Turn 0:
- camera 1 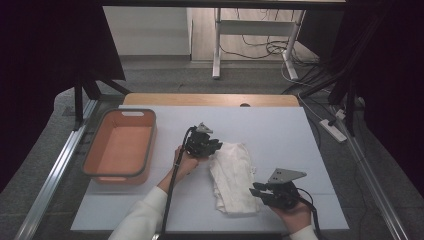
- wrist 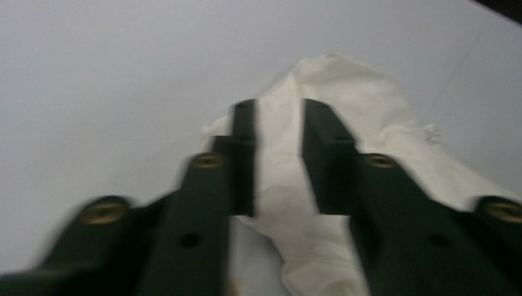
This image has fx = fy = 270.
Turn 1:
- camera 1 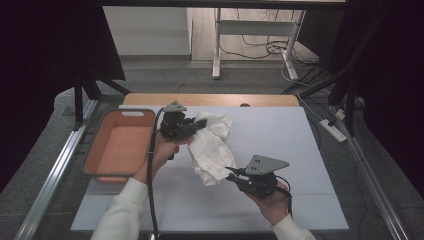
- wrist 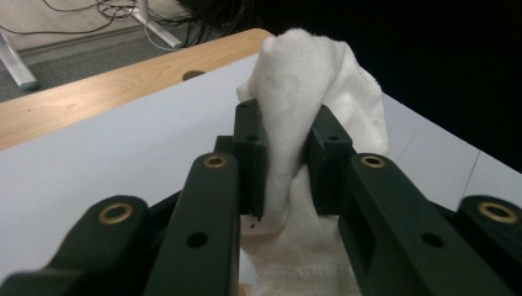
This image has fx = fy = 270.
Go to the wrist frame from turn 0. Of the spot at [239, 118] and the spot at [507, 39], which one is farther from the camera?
the spot at [507, 39]
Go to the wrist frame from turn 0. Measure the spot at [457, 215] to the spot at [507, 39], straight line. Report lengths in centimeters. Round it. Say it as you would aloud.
thirty-five centimetres
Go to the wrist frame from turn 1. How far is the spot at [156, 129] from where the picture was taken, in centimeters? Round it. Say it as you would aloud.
thirty-two centimetres
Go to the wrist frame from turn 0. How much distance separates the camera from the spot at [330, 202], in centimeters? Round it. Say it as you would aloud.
nine centimetres
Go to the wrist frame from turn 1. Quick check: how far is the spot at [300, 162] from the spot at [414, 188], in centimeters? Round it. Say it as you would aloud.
four centimetres
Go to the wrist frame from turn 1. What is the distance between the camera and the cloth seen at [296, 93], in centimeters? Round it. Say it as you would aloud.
ten centimetres
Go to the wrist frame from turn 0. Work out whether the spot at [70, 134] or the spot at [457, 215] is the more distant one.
the spot at [70, 134]
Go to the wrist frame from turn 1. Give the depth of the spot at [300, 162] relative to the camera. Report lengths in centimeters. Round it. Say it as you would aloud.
ten centimetres
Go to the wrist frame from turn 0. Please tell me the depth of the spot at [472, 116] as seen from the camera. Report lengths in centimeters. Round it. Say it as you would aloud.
twenty-two centimetres
